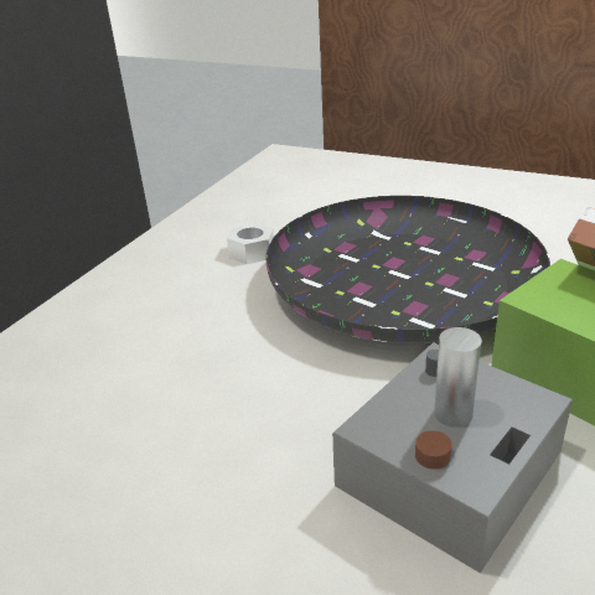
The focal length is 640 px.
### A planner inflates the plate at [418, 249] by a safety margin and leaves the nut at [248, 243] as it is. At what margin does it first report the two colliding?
1.4 cm

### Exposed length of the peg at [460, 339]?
5.0 cm

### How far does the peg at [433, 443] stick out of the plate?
0.9 cm

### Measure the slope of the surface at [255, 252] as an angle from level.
90°

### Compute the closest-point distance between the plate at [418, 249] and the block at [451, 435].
2.7 cm

